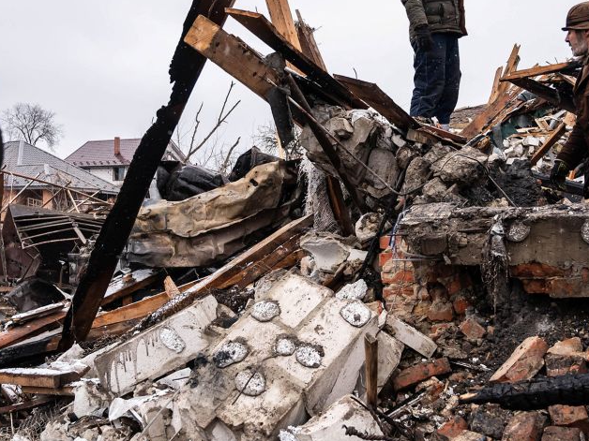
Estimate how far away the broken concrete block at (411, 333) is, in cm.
382.2
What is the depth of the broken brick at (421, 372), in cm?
364.8
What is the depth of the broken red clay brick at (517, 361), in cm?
328.7
